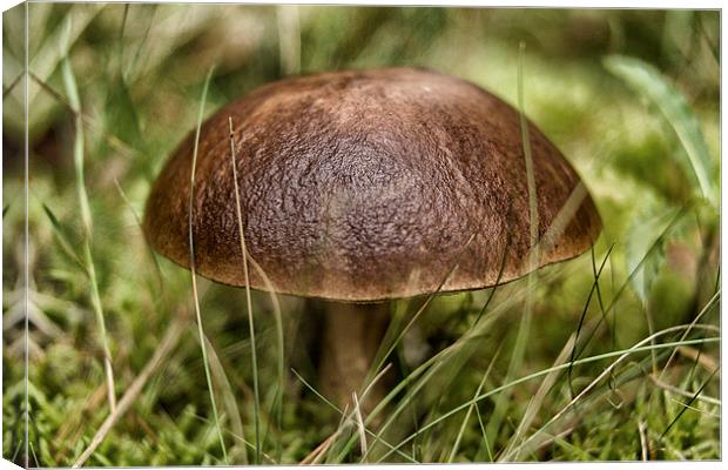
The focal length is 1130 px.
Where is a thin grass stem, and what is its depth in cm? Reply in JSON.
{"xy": [195, 272], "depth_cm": 22.6}
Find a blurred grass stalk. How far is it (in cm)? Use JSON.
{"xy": [85, 203], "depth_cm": 26.2}
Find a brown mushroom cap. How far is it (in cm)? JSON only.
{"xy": [365, 188], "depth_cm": 22.0}
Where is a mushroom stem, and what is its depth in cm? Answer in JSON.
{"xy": [351, 350], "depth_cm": 27.1}
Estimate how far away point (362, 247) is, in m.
0.215
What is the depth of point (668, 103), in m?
0.261
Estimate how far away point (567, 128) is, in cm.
34.5
